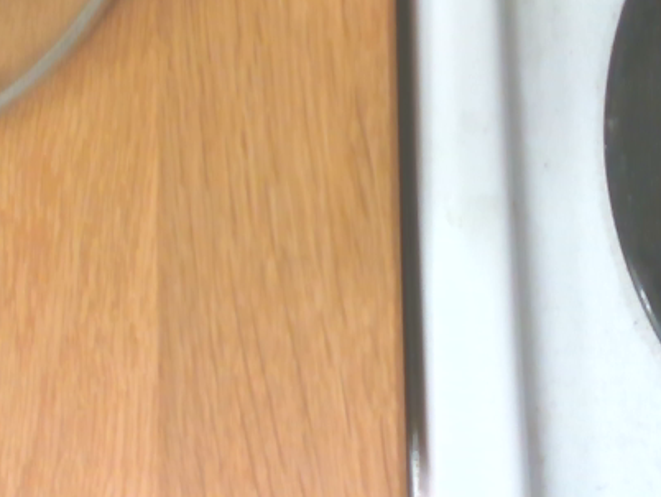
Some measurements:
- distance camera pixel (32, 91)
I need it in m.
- around 0.211 metres
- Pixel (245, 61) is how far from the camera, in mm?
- around 213 millimetres
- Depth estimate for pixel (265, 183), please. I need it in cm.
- around 21.1 centimetres
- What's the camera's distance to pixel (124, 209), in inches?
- around 8.3 inches
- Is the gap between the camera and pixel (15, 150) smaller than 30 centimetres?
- yes
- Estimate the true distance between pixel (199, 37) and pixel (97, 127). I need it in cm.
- around 3.0 centimetres
